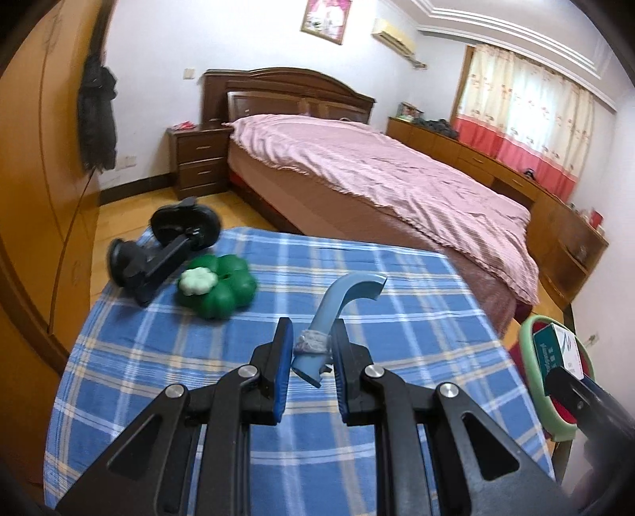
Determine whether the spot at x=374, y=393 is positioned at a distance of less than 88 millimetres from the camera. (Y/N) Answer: Y
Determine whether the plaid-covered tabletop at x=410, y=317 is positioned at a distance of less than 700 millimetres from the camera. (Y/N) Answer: Y
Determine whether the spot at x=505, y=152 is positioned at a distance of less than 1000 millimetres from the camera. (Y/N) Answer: N
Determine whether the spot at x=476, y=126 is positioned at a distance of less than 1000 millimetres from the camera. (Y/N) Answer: N
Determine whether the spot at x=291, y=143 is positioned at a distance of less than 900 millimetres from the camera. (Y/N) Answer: N
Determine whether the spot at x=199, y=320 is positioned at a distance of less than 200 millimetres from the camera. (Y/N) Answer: N
